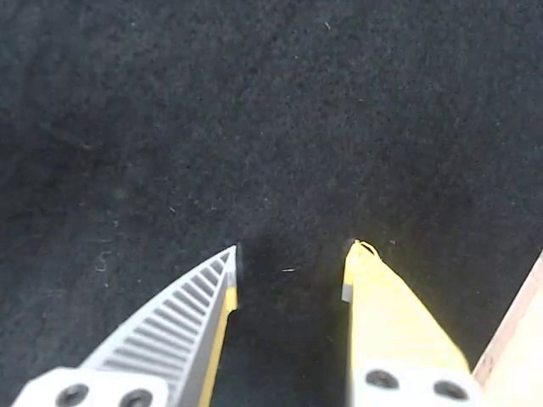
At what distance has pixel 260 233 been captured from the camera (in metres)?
0.139

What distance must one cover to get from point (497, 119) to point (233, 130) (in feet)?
0.352

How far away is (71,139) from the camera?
129mm

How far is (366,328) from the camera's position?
0.092m

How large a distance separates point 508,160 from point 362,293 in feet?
0.323

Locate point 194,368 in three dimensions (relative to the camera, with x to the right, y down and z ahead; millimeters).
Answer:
(-14, 36, 83)

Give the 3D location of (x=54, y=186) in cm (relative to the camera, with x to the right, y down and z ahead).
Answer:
(-6.8, -0.4, 12.7)

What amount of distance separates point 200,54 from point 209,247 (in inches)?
2.68

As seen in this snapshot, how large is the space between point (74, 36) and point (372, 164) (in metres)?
0.114

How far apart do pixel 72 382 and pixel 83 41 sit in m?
0.108

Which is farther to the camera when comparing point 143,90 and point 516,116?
point 516,116

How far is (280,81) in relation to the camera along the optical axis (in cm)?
14.2

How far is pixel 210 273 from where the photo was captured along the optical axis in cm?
11.3

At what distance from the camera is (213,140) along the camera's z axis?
0.137m

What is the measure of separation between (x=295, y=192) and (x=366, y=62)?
0.057 meters

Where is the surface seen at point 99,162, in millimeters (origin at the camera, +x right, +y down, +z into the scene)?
(-55, -12, 130)

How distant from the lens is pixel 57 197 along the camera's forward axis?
5.02 inches

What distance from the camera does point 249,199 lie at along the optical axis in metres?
0.139

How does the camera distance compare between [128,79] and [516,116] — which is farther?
[516,116]

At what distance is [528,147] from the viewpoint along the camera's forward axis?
15.9 cm
